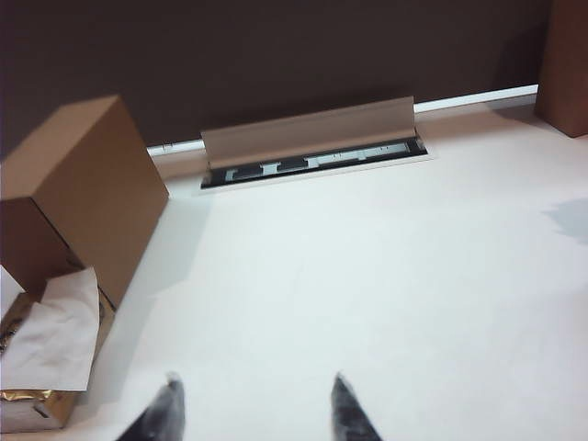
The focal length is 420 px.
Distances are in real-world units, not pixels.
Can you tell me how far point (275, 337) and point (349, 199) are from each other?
24.5 centimetres

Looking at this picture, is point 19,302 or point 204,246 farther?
point 204,246

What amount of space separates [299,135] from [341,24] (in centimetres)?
18.8

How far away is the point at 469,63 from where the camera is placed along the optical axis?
0.698 m

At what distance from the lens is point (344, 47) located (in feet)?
2.220

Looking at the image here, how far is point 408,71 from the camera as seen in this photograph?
704 millimetres

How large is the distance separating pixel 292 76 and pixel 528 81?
407mm

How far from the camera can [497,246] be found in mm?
486

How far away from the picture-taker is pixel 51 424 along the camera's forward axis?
1.289 ft

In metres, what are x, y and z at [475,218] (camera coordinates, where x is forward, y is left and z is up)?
(0.528, -0.222, 0.001)

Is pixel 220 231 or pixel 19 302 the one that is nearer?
pixel 19 302

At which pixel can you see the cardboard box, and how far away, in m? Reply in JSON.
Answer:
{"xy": [88, 194], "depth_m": 0.480}

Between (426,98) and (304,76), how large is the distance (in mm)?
220

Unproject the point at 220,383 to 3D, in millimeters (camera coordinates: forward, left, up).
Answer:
(408, 76, -160)

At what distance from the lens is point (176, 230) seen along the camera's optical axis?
61.4cm

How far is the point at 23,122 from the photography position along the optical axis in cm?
75.6

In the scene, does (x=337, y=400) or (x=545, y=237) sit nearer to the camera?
(x=337, y=400)

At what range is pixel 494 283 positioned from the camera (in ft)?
1.460
